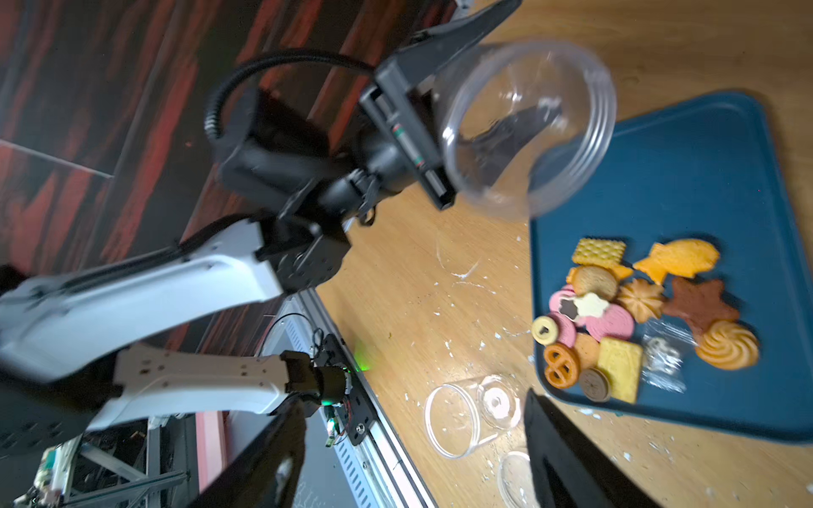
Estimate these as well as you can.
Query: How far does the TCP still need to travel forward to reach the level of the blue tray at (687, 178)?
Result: about 0.24 meters
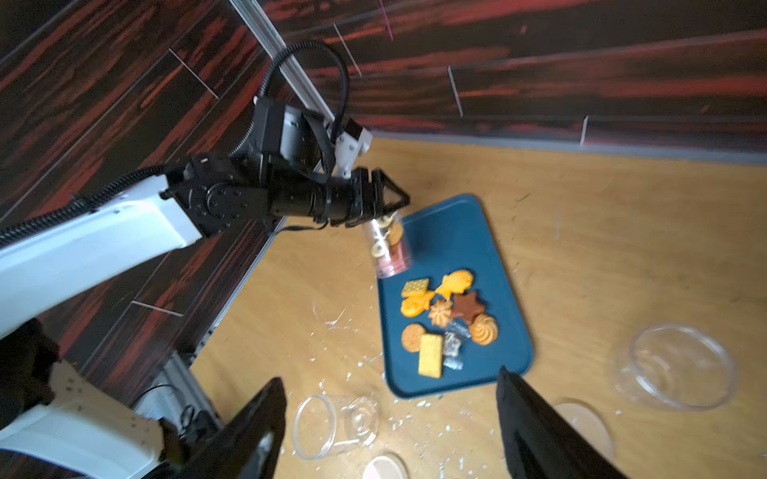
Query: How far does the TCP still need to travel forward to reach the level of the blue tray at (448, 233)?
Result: about 0.40 meters
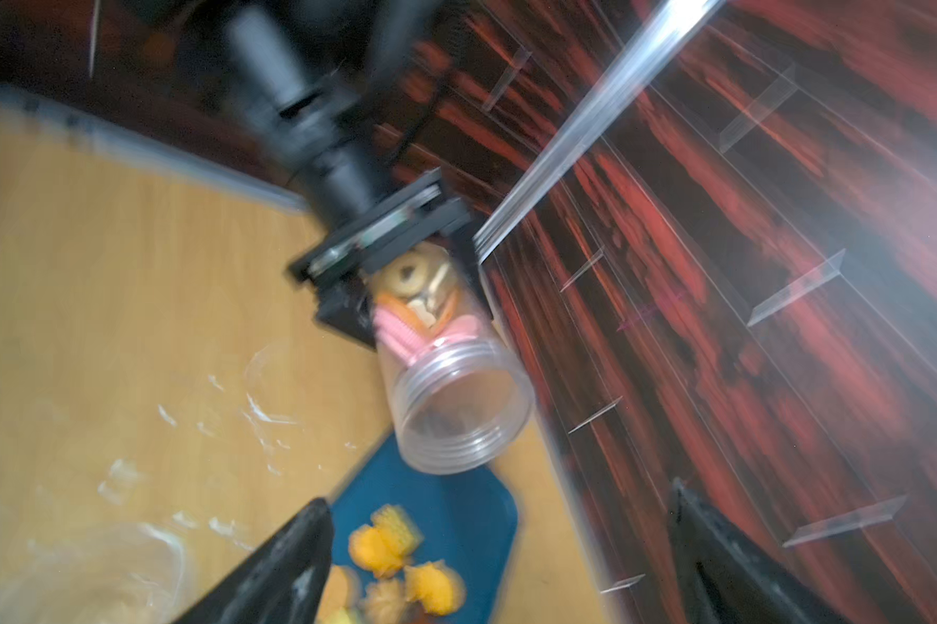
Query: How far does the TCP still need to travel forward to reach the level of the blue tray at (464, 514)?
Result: about 0.24 meters
